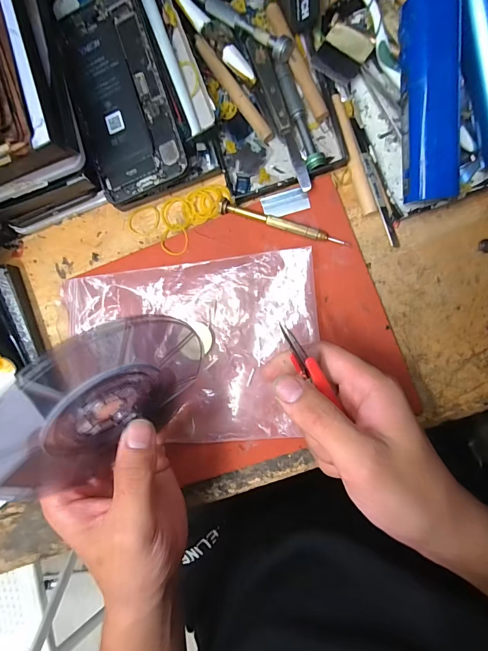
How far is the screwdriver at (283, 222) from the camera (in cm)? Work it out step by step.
Edges: (220, 207), (347, 242)
Actual size across the view ≈ 10.7 cm
Apparent size = sqrt((347 - 220)^2 + (242 - 207)^2) = 132 px
Focal length ≈ 360 px
Distance = focal length * actual size / apparent size = 360 * 10.7 / 132 = 29.2 cm
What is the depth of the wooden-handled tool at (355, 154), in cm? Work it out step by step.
Edges: (334, 94), (370, 214)
Actual size across the view ≈ 10.0 cm
Apparent size = sqrt((370 - 334)^2 + (214 - 94)^2) = 125 px
Distance = focal length * actual size / apparent size = 360 * 10.0 / 125 = 28.8 cm
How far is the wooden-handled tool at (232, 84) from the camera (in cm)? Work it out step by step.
Edges: (195, 36), (270, 141)
Actual size across the view ≈ 10.5 cm
Apparent size = sqrt((270 - 195)^2 + (141 - 36)^2) = 129 px
Distance = focal length * actual size / apparent size = 360 * 10.5 / 129 = 29.3 cm
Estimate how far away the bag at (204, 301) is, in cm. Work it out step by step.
Edges: (69, 332), (318, 332)
Actual size across the view ≈ 20.5 cm
Apparent size = 318 - 69 = 249 px
Distance = focal length * actual size / apparent size = 360 * 20.5 / 249 = 29.6 cm
